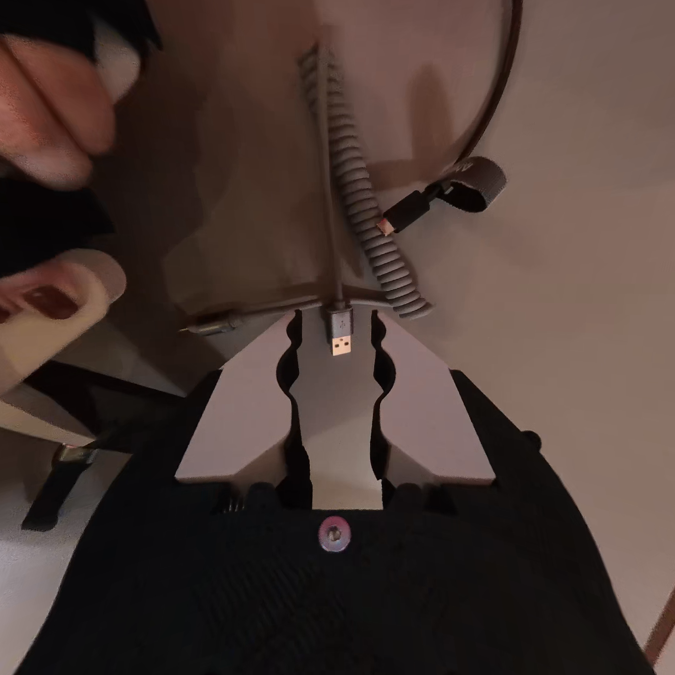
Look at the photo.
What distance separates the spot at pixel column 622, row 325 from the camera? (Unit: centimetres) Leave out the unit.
18.1

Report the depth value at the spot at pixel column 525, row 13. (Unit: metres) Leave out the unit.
0.136

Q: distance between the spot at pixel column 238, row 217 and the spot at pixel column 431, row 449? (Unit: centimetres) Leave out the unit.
14.6

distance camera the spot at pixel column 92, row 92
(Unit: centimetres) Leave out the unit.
8.3

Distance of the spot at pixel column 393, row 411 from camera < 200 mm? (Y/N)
Y.

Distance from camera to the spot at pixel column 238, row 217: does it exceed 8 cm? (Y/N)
Y.

